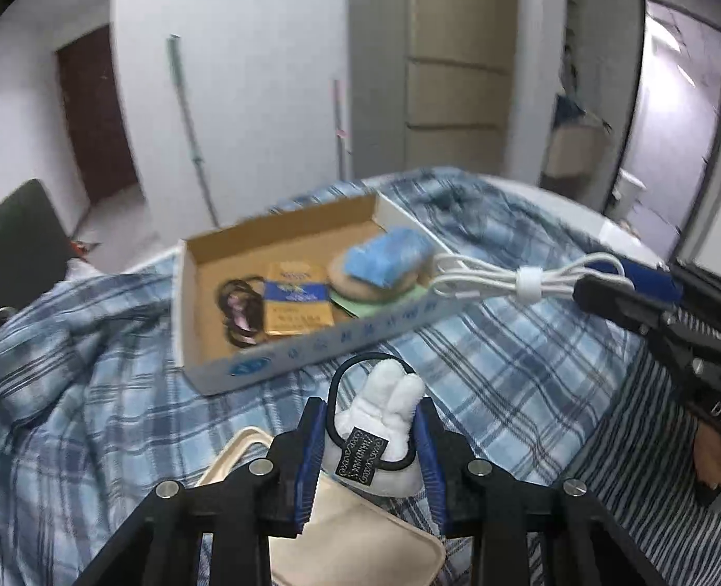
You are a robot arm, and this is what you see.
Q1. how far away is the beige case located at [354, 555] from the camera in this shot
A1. 0.133 m.

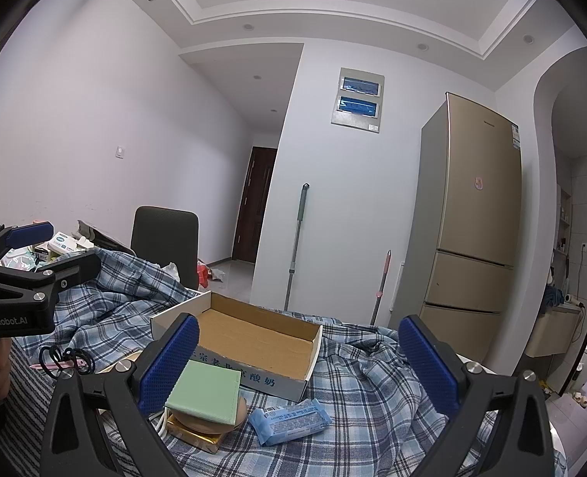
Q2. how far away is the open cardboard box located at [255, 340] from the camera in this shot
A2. 0.391 m.

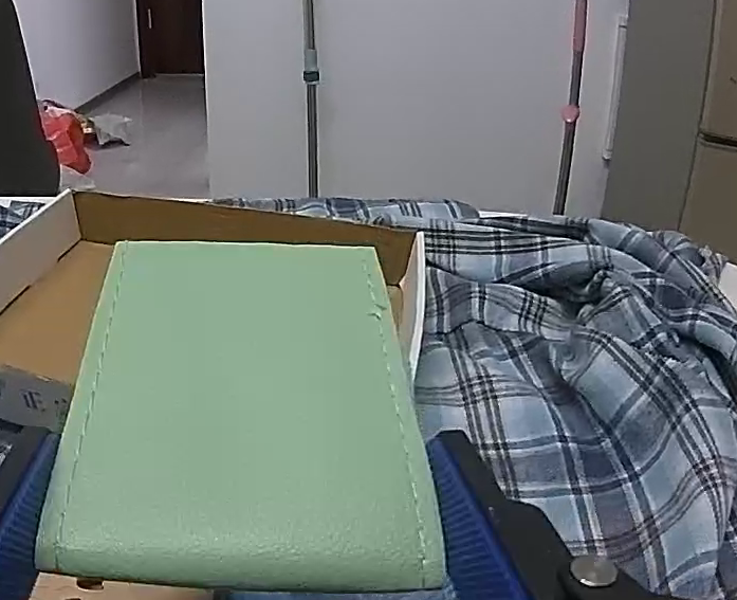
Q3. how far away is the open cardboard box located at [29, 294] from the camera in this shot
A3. 0.365 m.

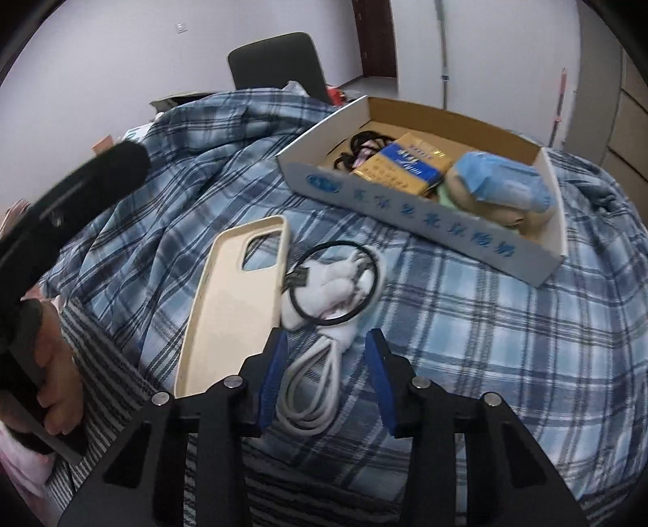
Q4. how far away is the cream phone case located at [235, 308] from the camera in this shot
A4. 0.164 m.

